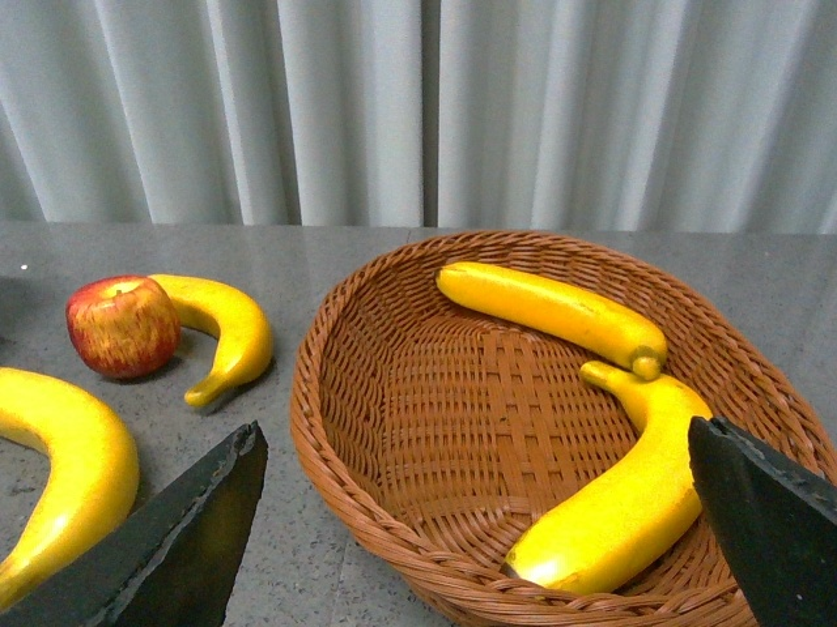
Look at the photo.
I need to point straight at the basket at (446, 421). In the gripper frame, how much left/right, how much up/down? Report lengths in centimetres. Right 0.9 cm / down 14.8 cm.
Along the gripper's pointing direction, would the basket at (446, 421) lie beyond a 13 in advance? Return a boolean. False
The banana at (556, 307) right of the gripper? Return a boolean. True
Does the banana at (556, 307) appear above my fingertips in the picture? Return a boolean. True.
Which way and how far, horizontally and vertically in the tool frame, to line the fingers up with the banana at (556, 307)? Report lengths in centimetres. Right 9.1 cm / down 11.3 cm.
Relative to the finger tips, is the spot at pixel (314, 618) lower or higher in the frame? Lower.
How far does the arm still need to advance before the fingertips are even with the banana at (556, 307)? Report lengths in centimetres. Around 25.8 cm.
